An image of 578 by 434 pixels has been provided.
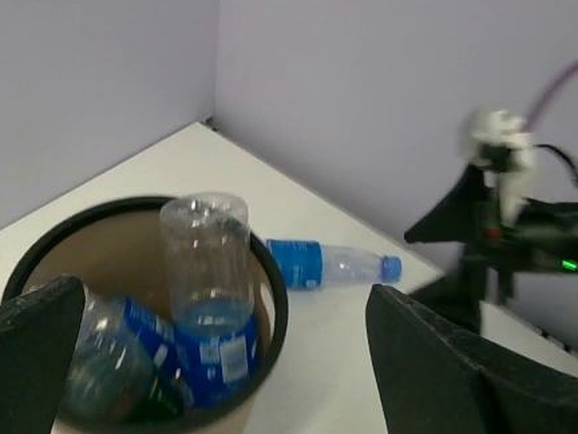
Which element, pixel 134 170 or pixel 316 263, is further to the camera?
pixel 134 170

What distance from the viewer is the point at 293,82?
0.814 metres

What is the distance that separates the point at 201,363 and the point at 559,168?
48.7 cm

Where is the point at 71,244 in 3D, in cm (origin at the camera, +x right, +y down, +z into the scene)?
(-16.8, 2.1, 39.2)

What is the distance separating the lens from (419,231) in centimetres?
52.0

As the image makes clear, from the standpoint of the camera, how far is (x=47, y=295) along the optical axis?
12.3cm

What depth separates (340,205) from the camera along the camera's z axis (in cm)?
87.9

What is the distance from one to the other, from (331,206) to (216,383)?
1.533ft

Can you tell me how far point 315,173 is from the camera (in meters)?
0.879

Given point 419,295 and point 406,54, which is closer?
point 419,295

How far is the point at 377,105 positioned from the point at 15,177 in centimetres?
49.8

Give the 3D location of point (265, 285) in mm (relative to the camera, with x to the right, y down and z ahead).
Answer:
(-18, 51, 391)

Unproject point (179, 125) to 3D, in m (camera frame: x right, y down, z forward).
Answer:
(-0.187, -0.157, 0.893)

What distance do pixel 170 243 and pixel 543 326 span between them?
0.570 meters

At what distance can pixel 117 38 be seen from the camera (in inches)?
27.13

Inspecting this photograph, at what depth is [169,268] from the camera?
15.02 inches

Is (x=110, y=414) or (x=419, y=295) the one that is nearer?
(x=110, y=414)

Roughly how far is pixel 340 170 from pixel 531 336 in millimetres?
356

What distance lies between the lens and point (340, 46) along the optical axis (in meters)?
0.734

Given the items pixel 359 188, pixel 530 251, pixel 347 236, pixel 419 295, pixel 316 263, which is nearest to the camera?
pixel 530 251

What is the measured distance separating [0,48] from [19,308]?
1.846ft

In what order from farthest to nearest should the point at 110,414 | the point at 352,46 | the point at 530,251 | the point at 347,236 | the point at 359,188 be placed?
the point at 359,188, the point at 347,236, the point at 352,46, the point at 530,251, the point at 110,414

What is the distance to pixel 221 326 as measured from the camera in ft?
1.262
